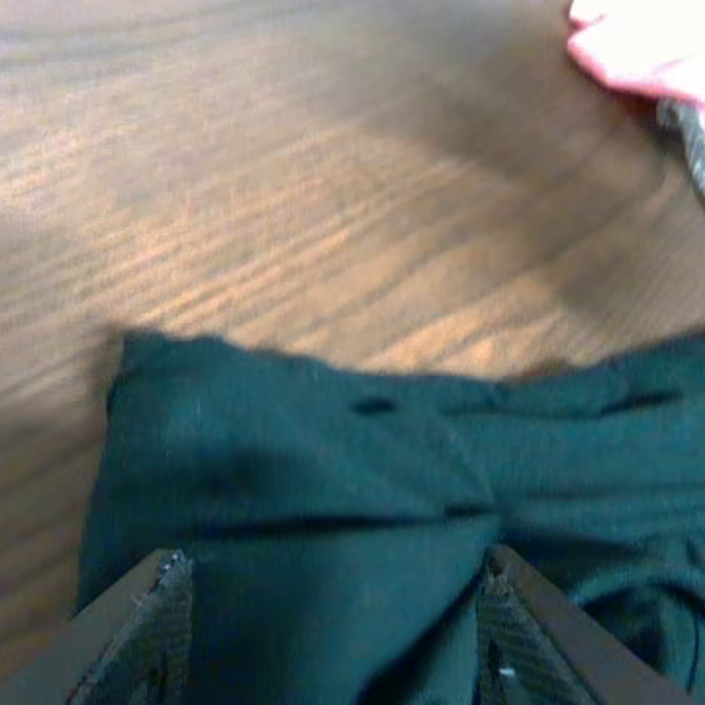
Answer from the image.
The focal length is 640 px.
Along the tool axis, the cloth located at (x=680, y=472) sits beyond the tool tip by 13 centimeters.
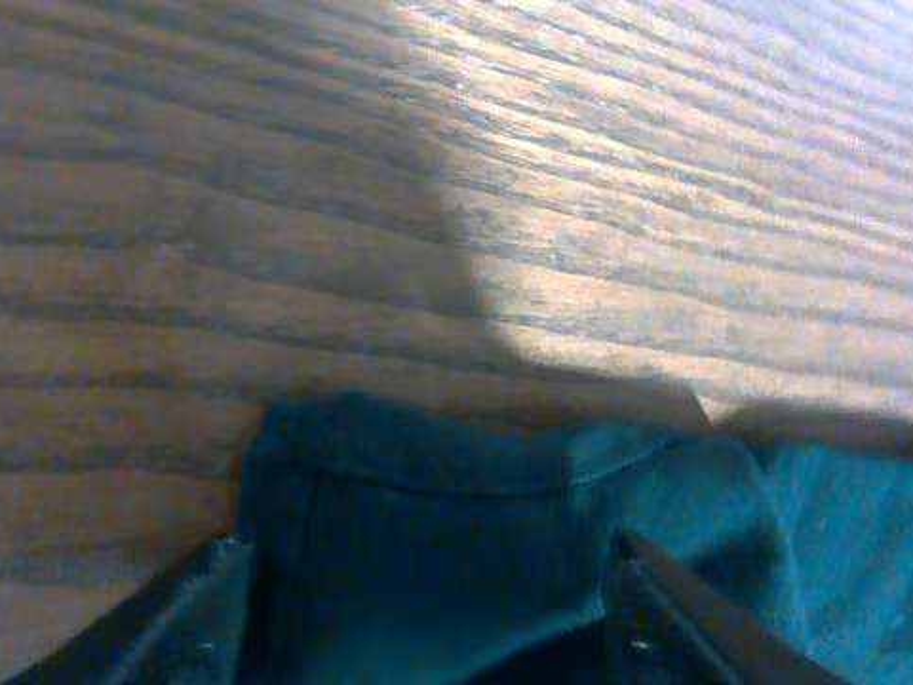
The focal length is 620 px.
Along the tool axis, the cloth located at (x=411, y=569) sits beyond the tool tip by 1 centimeter.
